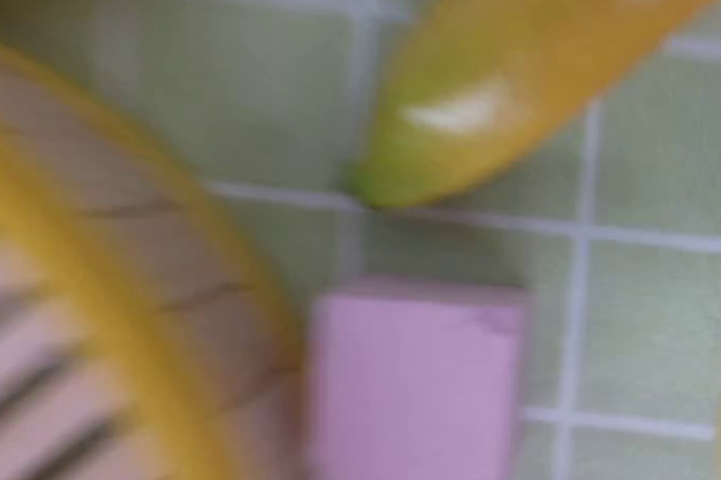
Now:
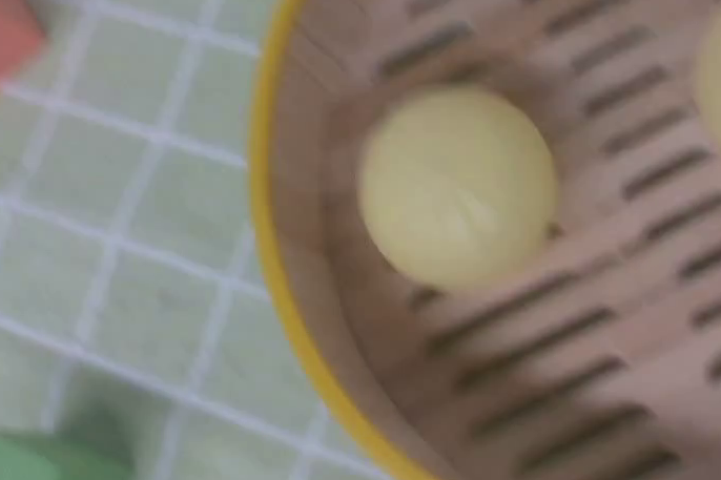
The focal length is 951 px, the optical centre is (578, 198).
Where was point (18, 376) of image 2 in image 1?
out of view
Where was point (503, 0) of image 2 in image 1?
out of view
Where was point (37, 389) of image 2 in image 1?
out of view
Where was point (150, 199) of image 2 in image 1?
out of view
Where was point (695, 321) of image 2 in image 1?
out of view
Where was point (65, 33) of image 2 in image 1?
out of view
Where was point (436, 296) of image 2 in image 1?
out of view
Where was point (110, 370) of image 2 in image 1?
out of view
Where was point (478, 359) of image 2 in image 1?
out of view
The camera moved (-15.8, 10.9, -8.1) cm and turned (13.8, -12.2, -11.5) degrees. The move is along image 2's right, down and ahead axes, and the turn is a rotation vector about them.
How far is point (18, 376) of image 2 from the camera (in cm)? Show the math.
In image 1: out of view, so can't triangulate
Estimated depth ≈ 37.7 cm
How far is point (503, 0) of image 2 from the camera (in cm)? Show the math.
In image 1: out of view, so can't triangulate
Estimated depth ≈ 32.0 cm
